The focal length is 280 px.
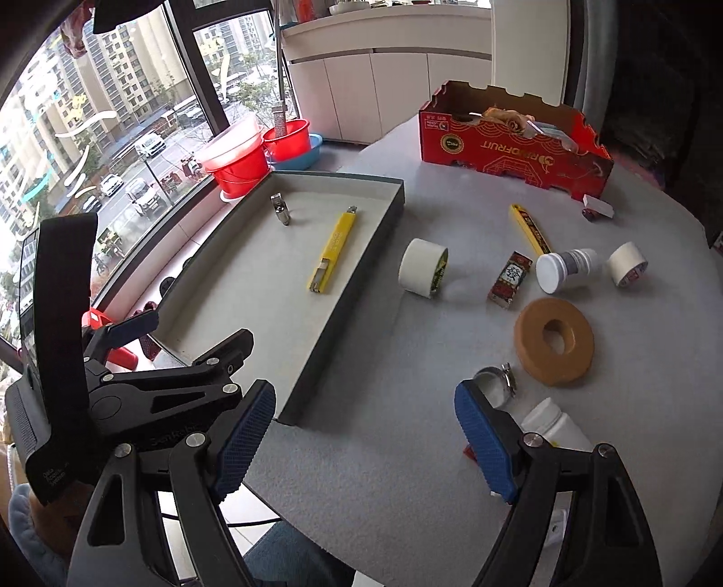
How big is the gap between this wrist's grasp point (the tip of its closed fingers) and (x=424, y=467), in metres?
0.11

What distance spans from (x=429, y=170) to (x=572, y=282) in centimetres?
26.2

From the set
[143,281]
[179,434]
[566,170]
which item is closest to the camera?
[179,434]

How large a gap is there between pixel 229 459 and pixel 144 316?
18.3 centimetres

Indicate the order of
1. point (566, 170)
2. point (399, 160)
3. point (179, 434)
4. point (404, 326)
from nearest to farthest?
point (179, 434), point (404, 326), point (566, 170), point (399, 160)

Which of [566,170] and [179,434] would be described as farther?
[566,170]

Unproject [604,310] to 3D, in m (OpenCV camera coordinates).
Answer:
(0.257, 0.002, 0.216)

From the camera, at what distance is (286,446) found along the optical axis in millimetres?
203

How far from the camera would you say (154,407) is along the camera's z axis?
0.09 m

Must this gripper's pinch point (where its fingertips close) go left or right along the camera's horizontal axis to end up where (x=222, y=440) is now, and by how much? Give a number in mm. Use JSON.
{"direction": "left", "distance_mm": 45}

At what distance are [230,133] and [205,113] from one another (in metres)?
0.39

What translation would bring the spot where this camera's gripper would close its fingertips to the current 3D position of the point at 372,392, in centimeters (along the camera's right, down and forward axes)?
(0.5, 3.2, 9.0)

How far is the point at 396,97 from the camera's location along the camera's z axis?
3.405 ft

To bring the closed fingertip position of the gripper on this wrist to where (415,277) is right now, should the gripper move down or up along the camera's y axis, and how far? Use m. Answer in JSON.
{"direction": "up", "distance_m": 0.063}

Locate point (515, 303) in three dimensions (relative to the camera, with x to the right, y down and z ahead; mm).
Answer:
(145, -5, 241)

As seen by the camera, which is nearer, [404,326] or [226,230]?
[404,326]

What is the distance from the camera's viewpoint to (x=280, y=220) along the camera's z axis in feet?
1.08

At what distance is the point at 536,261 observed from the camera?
0.26m

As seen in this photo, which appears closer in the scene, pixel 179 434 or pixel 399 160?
pixel 179 434

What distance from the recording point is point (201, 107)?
3.365ft

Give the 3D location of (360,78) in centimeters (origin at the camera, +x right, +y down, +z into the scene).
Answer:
(-2.1, -113.5, 102.7)

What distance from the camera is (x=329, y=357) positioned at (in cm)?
24.0

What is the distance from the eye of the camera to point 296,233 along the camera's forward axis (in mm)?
324

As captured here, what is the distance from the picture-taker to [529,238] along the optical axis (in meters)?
0.28

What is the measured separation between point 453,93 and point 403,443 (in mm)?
616

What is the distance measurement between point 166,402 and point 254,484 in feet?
0.45

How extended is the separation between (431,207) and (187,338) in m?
0.33
